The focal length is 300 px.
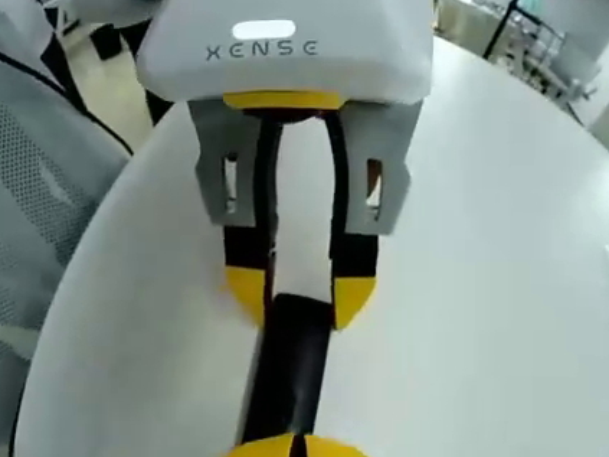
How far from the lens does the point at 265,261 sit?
15.2 cm

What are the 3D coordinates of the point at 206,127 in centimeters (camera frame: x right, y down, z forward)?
(-4.1, -4.5, 12.2)

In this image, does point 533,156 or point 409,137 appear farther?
point 533,156

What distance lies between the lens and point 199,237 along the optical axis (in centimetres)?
21.0

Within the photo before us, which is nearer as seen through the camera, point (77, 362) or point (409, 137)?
point (409, 137)

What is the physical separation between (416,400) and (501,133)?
1.217 ft

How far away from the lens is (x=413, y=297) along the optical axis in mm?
202

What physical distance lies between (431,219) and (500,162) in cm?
16.6

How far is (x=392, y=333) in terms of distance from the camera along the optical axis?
18.6 centimetres

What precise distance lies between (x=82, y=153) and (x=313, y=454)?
0.897ft

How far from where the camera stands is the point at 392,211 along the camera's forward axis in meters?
0.13

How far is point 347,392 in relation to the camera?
0.16 meters

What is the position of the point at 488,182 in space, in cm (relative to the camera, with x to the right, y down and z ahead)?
(19.6, -5.8, 28.3)

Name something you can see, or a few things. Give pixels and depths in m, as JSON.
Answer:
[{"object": "remote", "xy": [288, 372], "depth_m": 0.154}]

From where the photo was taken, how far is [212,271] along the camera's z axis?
0.20 m

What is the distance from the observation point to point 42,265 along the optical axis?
18.9 centimetres

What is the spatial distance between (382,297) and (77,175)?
0.27 m

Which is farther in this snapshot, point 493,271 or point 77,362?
point 493,271
